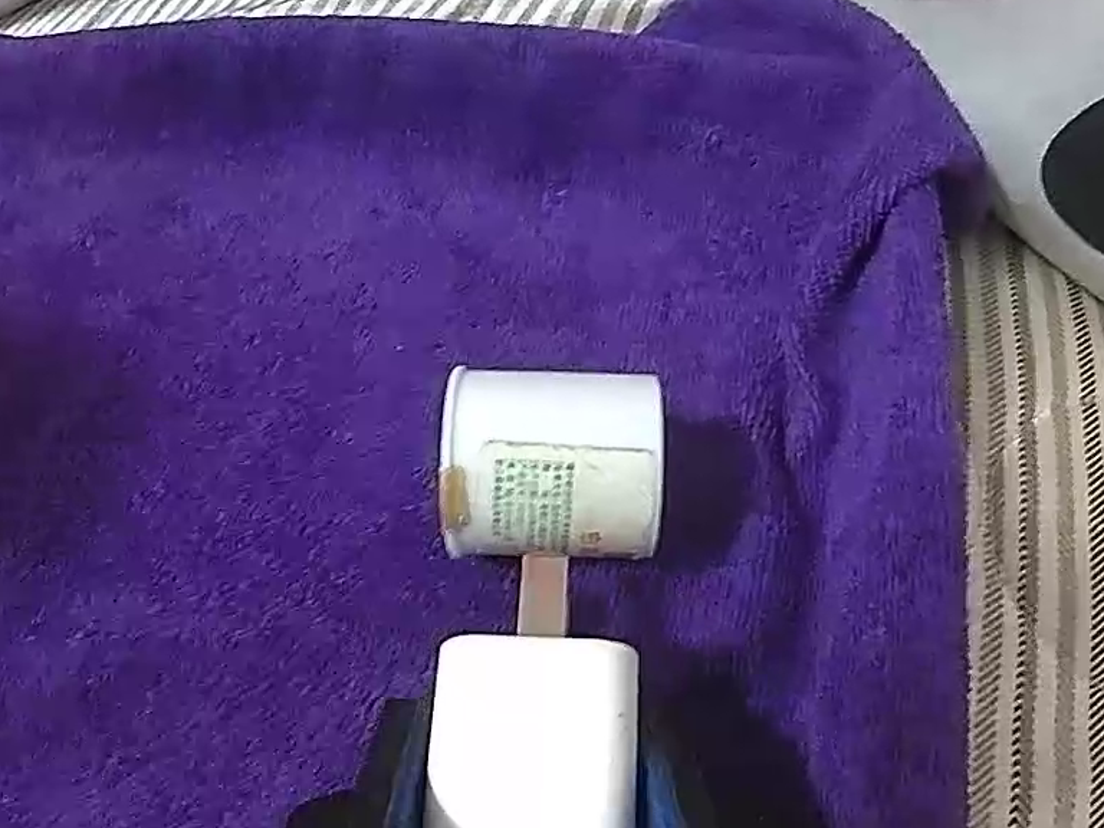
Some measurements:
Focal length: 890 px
Width-wise, the small white roll @ <551, 462> comes in at 0.031m.
